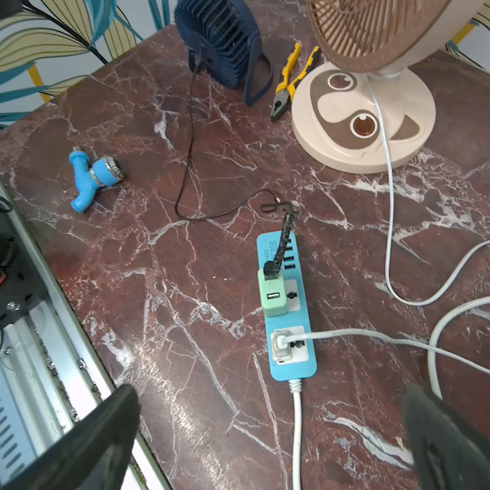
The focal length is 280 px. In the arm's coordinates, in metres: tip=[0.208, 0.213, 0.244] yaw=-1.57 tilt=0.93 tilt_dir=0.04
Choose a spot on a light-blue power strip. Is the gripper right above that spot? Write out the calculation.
Light-blue power strip: at (286, 371)
Going straight down, the gripper lands at: (283, 391)
Error right in the image ≈ 0.004 m
Error up in the image ≈ 0.017 m
Image right, in the arm's axes = (cos(yaw), sin(yaw)) = (cos(-1.57), sin(-1.57)) = (0.001, -1.000)
Image up, in the arm's axes = (-sin(yaw), cos(yaw)) = (1.000, 0.001)
Move = error right * image right + error up * image up = 0.004 * (0.001, -1.000) + 0.017 * (1.000, 0.001) = (0.017, -0.004) m
Target = tip + move = (0.208, 0.213) + (0.017, -0.004) = (0.225, 0.209) m
Length of the move = sqrt(0.017^2 + (-0.004)^2) = 0.017 m
Lined up (within 0.02 m)? 0.017 < 0.02, so yes
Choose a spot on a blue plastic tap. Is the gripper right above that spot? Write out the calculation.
Blue plastic tap: at (95, 177)
Going straight down, the gripper lands at: (283, 391)
Error right in the image ≈ -0.276 m
Error up in the image ≈ 0.262 m
Image right, in the arm's axes = (cos(yaw), sin(yaw)) = (cos(-1.57), sin(-1.57)) = (0.001, -1.000)
Image up, in the arm's axes = (-sin(yaw), cos(yaw)) = (1.000, 0.001)
Move = error right * image right + error up * image up = -0.276 * (0.001, -1.000) + 0.262 * (1.000, 0.001) = (0.262, 0.276) m
Target = tip + move = (0.208, 0.213) + (0.262, 0.276) = (0.470, 0.489) m
Length of the move = sqrt(0.262^2 + 0.276^2) = 0.381 m
Lined up (within 0.02 m)? 0.381 >= 0.02, so no
